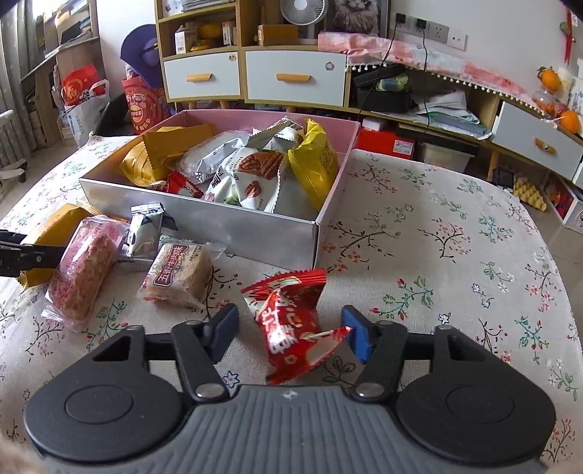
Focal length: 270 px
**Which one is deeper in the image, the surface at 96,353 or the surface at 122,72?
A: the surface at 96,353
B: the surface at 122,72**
B

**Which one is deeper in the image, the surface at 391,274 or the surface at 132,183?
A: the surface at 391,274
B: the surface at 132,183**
B

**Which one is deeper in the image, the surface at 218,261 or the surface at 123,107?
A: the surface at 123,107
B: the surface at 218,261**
A

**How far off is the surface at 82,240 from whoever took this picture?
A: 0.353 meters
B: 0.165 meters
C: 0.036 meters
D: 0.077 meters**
B

